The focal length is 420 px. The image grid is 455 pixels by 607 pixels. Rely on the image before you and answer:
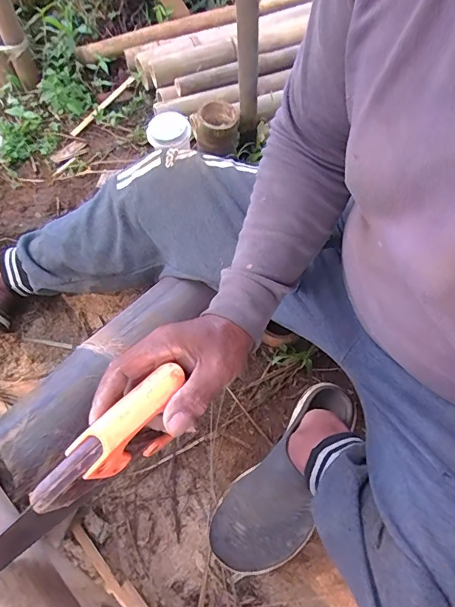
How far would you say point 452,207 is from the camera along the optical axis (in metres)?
0.226

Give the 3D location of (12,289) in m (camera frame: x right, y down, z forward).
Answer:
(-0.372, -0.024, 0.723)

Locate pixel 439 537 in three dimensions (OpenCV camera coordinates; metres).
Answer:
(0.141, 0.156, 0.279)

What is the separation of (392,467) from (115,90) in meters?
1.074

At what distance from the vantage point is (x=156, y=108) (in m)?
0.942

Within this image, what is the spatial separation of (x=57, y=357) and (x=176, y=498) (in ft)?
1.015

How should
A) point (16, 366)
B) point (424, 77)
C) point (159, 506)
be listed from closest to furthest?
point (424, 77) < point (159, 506) < point (16, 366)

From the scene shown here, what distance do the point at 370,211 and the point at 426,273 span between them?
0.076 m

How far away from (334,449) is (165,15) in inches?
45.70

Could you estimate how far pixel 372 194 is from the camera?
29.6 centimetres

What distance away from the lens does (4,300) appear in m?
0.723

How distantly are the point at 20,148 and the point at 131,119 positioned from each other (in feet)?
0.881

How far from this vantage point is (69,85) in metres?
1.035

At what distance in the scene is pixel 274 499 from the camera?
0.507 m

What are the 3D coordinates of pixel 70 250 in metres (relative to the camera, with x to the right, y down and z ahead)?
(-0.249, -0.084, 0.663)

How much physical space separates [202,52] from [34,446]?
935 millimetres

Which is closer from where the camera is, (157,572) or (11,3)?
(157,572)

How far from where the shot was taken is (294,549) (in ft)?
1.705

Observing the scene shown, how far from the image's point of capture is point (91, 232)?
643 millimetres

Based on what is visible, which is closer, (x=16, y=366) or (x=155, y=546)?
(x=155, y=546)

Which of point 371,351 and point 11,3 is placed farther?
point 11,3

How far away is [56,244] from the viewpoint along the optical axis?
2.199 ft

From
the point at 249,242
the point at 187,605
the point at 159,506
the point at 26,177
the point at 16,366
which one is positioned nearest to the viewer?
the point at 249,242
